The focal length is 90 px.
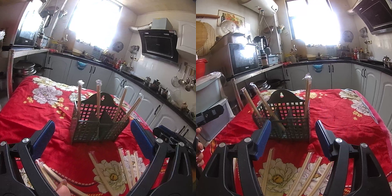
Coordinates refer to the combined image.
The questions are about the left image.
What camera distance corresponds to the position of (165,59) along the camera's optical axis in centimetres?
119.2

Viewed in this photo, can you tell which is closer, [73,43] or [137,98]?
[137,98]

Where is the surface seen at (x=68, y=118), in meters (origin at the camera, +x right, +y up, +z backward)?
(-0.119, -0.081, -0.353)

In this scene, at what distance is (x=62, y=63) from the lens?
4.518 ft

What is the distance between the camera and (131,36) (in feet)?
6.710

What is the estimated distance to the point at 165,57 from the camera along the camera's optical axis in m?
1.163

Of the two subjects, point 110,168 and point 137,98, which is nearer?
point 110,168

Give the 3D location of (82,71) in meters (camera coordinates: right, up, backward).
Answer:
(-0.268, 0.460, -1.575)

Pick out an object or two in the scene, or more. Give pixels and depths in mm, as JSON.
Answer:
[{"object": "red floral tablecloth", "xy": [34, 111], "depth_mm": 298}, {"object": "dark perforated utensil basket", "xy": [99, 125], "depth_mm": 249}]

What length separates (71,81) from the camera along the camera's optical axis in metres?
1.600

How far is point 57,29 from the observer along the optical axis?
1.410 metres

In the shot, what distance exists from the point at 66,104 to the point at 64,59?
1.206 metres

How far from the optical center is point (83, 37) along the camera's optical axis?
178.3 cm

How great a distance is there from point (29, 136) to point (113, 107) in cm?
30.1

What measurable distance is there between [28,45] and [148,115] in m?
1.357

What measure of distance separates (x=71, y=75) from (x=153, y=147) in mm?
1626

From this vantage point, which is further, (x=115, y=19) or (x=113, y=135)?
(x=115, y=19)

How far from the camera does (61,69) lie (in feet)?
4.678
